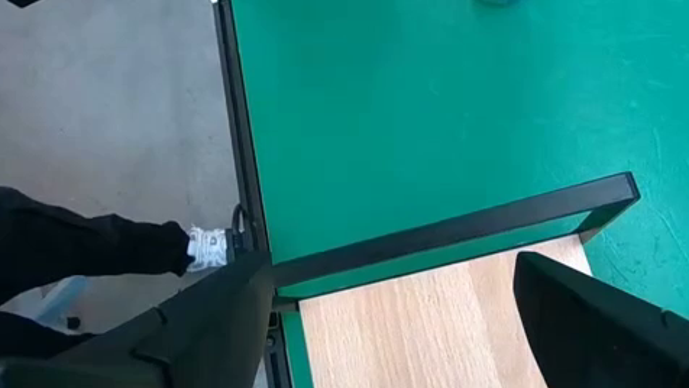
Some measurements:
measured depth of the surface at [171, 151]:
147.0 centimetres.
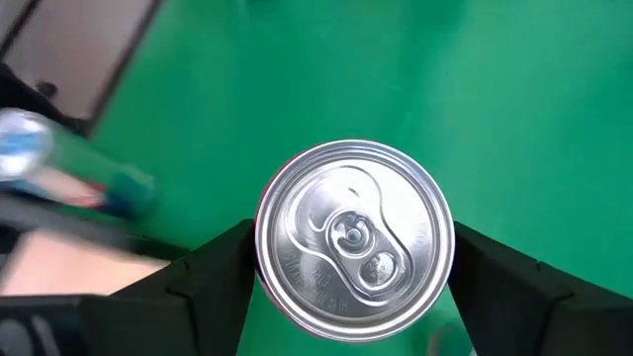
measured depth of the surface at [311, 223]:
9.1 centimetres.
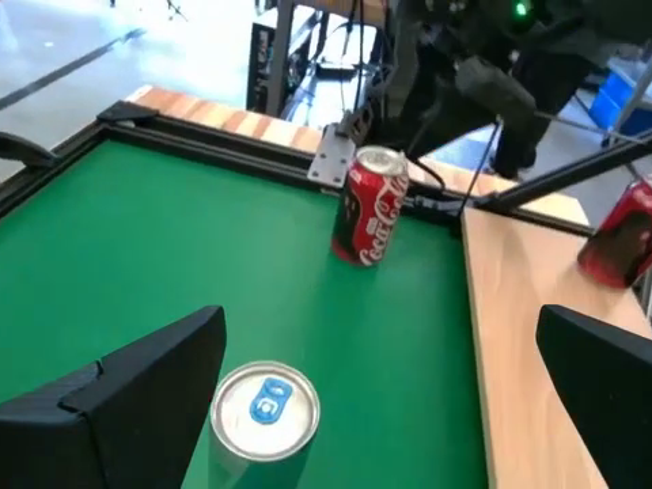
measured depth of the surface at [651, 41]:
28.1 centimetres.
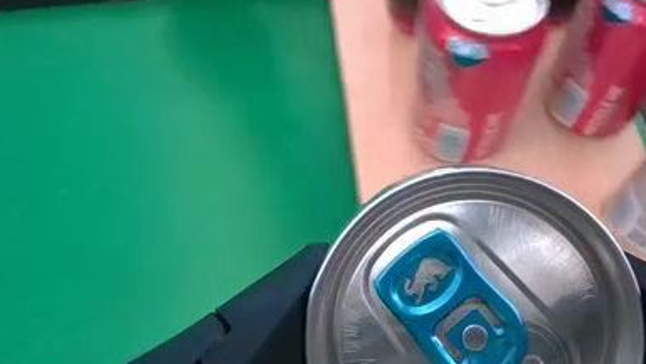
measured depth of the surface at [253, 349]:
6.7 centimetres.
